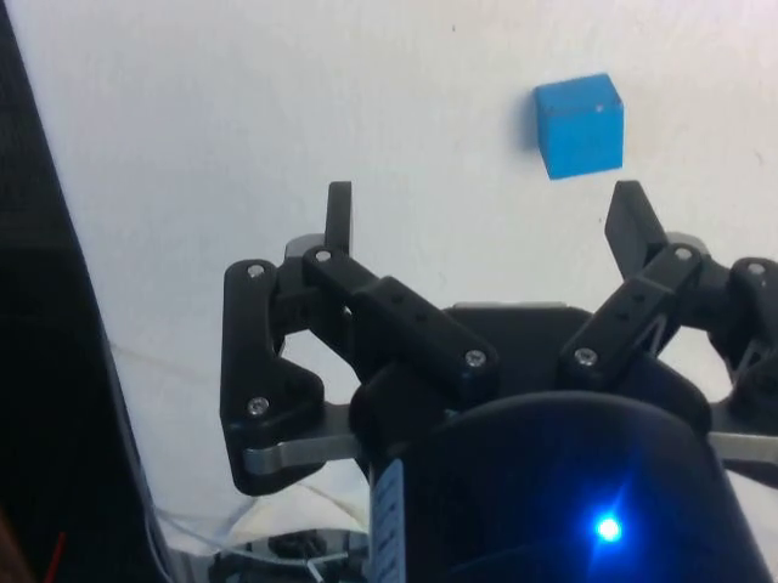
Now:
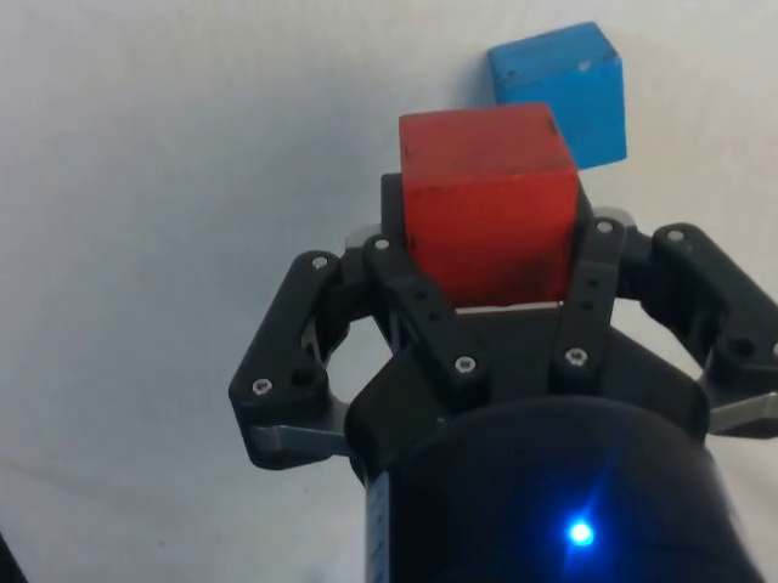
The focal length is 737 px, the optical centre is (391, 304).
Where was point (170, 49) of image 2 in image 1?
[321, 74]
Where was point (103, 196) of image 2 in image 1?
[256, 169]
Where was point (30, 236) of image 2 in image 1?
[199, 194]
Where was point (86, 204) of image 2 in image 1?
[243, 174]
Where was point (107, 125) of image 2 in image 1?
[268, 122]
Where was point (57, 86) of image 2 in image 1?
[239, 94]
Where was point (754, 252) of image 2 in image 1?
[706, 233]
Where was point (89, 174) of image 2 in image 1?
[249, 154]
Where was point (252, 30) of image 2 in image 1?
[377, 66]
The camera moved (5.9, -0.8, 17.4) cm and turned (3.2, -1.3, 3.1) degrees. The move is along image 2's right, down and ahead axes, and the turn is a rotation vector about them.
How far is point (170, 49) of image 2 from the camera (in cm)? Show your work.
In image 1: (321, 74)
Lens distortion: small
Corrected for the turn = (321, 74) rotated by (-3.2, 1.3, -3.1) degrees = (328, 122)
Disparity in x = 328 - 170 = 158 px
Pixels from centre = 328 - 391 = -63 px
Depth = (focal length × move right - pixels from centre × move ahead) / disparity = (737 × 5.9 - (-63) × 17.4) / 158 = (4348.3 - (-1096.2)) / 158 = 5444.5 / 158 = 34.5 cm
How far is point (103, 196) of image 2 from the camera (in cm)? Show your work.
In image 1: (256, 169)
Lens distortion: small
Corrected for the turn = (256, 169) rotated by (-3.2, 1.3, -3.1) degrees = (268, 219)
Disparity in x = 268 - 103 = 165 px
Pixels from centre = 268 - 391 = -123 px
Depth = (focal length × move right - pixels from centre × move ahead) / disparity = (737 × 5.9 - (-123) × 17.4) / 165 = (4348.3 - (-2140.2)) / 165 = 6488.5 / 165 = 39.3 cm
